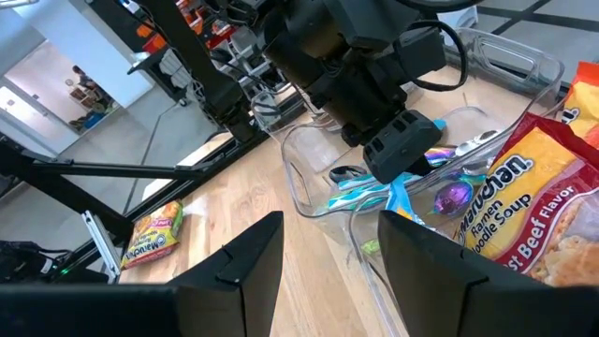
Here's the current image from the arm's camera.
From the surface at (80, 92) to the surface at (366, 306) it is 227.5in.
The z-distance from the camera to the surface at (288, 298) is 14.1in.
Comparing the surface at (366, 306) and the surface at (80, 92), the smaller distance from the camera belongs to the surface at (366, 306).
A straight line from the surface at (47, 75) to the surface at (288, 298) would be 227.6in long.
